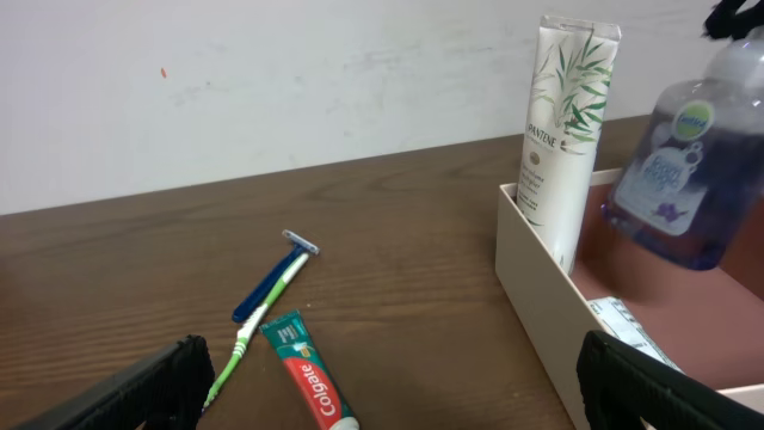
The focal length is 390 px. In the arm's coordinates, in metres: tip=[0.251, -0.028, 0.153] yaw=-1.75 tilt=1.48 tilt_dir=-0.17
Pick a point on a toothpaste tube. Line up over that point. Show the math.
Toothpaste tube: pixel (288, 335)
Where the gripper would land: below the picture
Gap right in the picture ≈ -0.091 m
Gap up in the picture ≈ 0.151 m
Picture right, in the arm's axes = (cos(yaw), sin(yaw)) = (cos(-1.75), sin(-1.75)) = (-0.178, -0.984)
Picture up, in the arm's axes = (-sin(yaw), cos(yaw)) = (0.984, -0.178)
Move = gap right × picture right + gap up × picture up = -0.091 × (-0.178, -0.984) + 0.151 × (0.984, -0.178) = (0.165, 0.063) m
Goal = tip + move = (0.251, -0.028) + (0.165, 0.063) = (0.416, 0.035) m
Length of the move = √(0.165² + 0.063²) = 0.177 m
Lined up before moving (within 0.02 m)? 0.177 ≥ 0.02, so no
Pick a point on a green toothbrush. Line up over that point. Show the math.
Green toothbrush: pixel (247, 329)
Where the gripper would land: below the picture
Gap right in the picture ≈ -0.129 m
Gap up in the picture ≈ 0.162 m
Picture right, in the arm's axes = (cos(yaw), sin(yaw)) = (cos(-1.75), sin(-1.75)) = (-0.178, -0.984)
Picture up, in the arm's axes = (-sin(yaw), cos(yaw)) = (0.984, -0.178)
Move = gap right × picture right + gap up × picture up = -0.129 × (-0.178, -0.984) + 0.162 × (0.984, -0.178) = (0.182, 0.098) m
Goal = tip + move = (0.251, -0.028) + (0.182, 0.098) = (0.433, 0.070) m
Length of the move = √(0.182² + 0.098²) = 0.207 m
Lined up before moving (within 0.02 m)? 0.207 ≥ 0.02, so no
